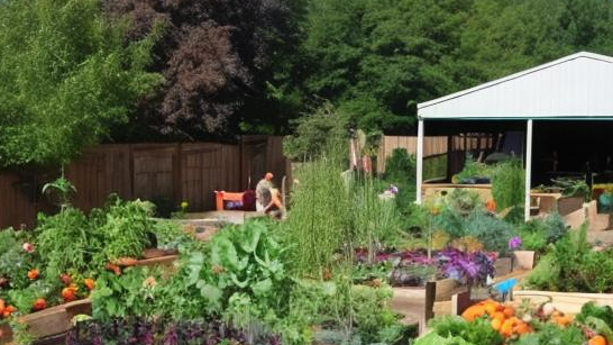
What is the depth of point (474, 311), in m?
7.312
